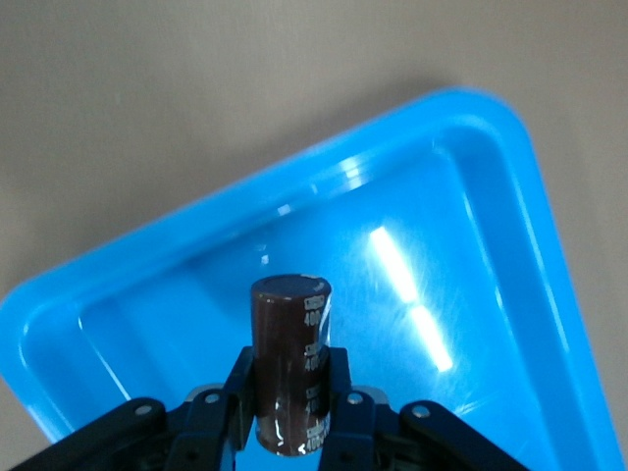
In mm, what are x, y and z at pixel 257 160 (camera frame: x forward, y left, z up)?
(188, 29, 39)

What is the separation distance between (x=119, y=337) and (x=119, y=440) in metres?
0.12

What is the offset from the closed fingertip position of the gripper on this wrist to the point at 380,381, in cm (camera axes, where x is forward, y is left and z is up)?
(5.5, -4.7, -1.9)

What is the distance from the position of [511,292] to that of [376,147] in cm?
11.6

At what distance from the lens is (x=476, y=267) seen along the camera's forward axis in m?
0.21

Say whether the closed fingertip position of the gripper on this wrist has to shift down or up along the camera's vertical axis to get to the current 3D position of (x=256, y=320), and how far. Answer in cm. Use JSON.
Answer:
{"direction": "up", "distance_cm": 3.4}

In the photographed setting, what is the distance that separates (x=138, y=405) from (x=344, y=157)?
115 millimetres

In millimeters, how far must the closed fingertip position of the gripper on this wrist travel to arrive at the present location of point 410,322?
81

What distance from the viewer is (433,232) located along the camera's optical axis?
20.2 cm

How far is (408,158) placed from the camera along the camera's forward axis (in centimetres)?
19.2

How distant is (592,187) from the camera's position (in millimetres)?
205

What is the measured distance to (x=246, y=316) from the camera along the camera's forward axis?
20.4cm

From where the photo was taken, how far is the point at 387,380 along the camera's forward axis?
0.719 feet

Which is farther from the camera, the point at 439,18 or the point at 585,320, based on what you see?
the point at 585,320

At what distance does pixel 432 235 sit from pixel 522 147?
6.0cm

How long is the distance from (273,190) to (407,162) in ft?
0.25

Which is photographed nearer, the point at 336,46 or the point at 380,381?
the point at 336,46

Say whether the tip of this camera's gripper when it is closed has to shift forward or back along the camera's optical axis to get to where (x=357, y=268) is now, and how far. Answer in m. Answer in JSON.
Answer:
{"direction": "forward", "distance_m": 0.039}

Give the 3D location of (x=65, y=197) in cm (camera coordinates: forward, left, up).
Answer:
(18.6, 12.4, 2.1)

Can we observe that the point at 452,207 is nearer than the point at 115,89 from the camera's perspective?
No

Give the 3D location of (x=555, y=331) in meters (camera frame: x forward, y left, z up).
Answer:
(0.192, -0.121, -0.046)

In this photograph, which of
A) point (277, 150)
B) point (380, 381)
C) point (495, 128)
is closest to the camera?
point (495, 128)

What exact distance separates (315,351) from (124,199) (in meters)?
0.12

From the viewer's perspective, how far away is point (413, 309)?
0.692ft

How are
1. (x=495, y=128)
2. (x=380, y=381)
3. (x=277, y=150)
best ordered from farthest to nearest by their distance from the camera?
1. (x=380, y=381)
2. (x=277, y=150)
3. (x=495, y=128)

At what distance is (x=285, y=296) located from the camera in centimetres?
12.5

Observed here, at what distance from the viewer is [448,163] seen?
195 millimetres
